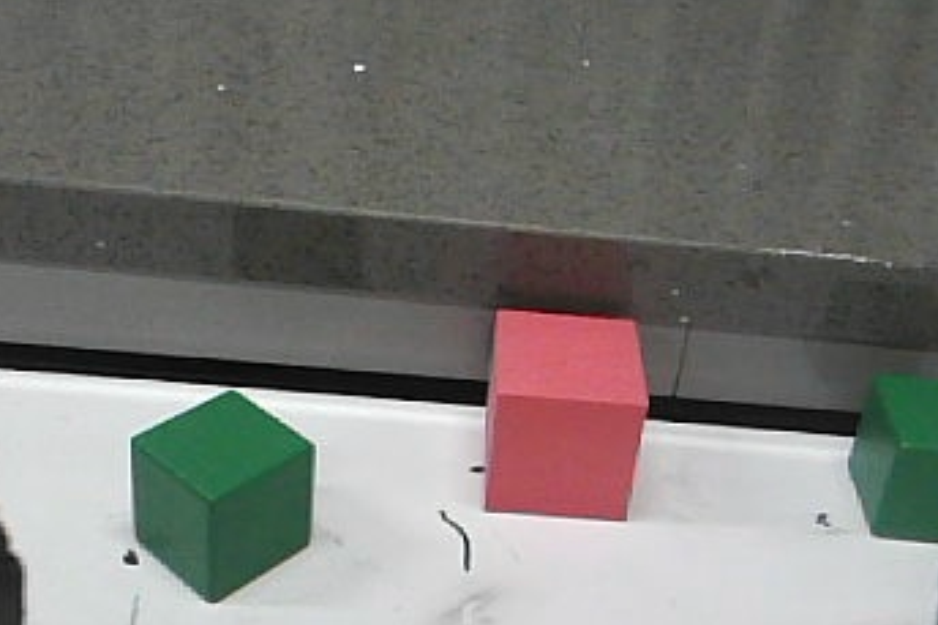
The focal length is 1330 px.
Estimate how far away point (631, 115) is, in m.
0.665
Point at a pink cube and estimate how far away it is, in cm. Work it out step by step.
Location: (565, 372)
Endpoints: (559, 515), (574, 317)
Span in the image = √((574 - 559)² + (515 - 317)²) = 199 px
Physical span ≈ 8.1 cm
Depth = focal length · physical span / span in the image = 1330 · 8.1 / 199 = 54.1 cm
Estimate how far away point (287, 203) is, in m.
0.554
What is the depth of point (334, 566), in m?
0.506
